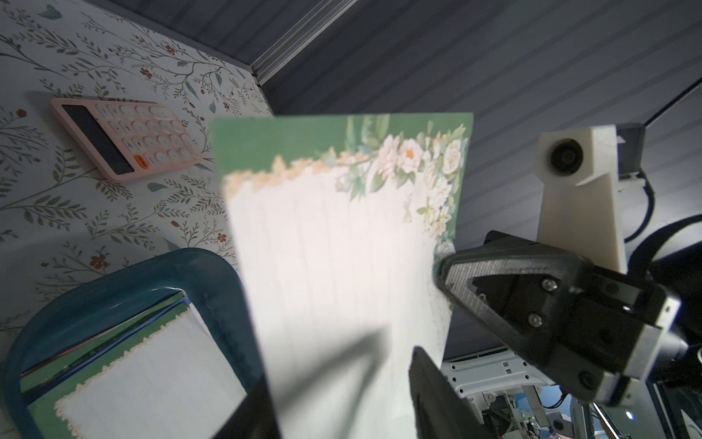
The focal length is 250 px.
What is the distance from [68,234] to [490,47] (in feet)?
2.53

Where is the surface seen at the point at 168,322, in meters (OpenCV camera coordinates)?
(-0.182, 0.096, 0.245)

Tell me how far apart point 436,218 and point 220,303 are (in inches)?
9.99

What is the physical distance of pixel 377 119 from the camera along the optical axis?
0.218ft

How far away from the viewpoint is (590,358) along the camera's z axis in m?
0.13

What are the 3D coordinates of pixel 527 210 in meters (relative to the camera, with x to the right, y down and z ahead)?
(0.451, -0.021, 0.628)

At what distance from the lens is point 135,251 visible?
0.837 feet

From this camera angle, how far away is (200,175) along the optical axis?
1.202ft

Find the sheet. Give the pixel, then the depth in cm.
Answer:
[333,246], 6.3 cm

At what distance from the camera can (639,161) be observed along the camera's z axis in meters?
0.13

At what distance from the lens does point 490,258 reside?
134 mm

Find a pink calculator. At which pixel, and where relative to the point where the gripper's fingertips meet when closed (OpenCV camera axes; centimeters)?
(128,140), offset (-25.2, -13.4, 18.4)

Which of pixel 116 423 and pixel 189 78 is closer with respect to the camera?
pixel 116 423

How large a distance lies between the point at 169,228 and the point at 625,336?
400 millimetres

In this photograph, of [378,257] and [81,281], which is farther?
[81,281]

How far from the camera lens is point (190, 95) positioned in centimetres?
41.2

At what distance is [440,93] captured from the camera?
24.11 inches

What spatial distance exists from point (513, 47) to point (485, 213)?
1.195 feet

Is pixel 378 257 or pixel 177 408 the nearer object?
pixel 378 257
